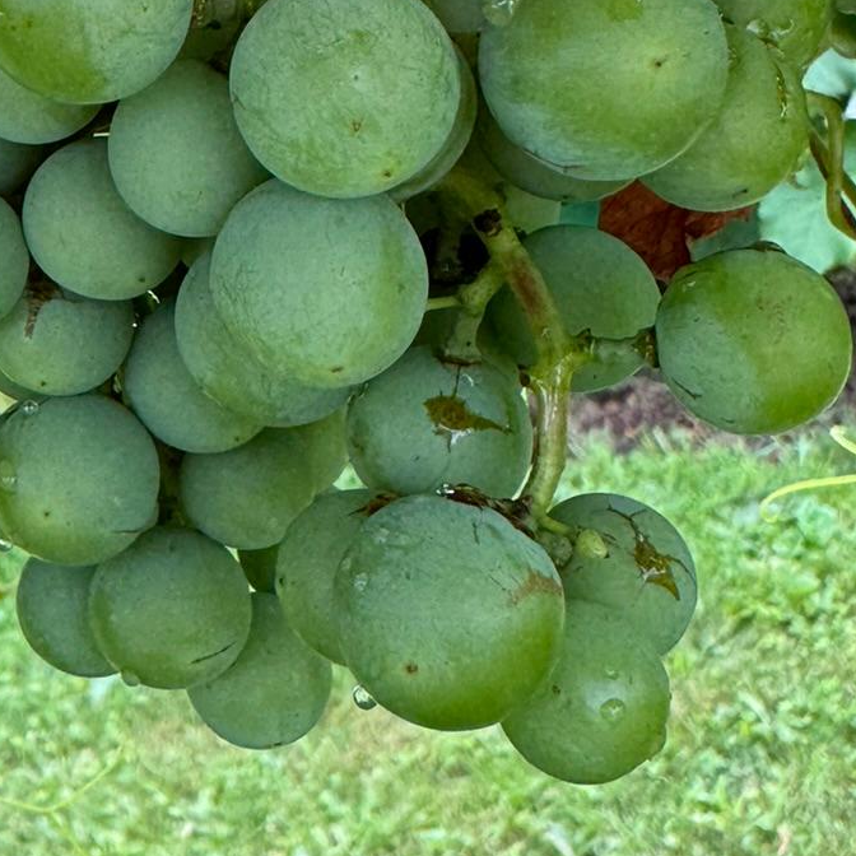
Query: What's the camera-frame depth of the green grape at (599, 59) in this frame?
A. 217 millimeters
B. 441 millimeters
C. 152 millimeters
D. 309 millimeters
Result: A.
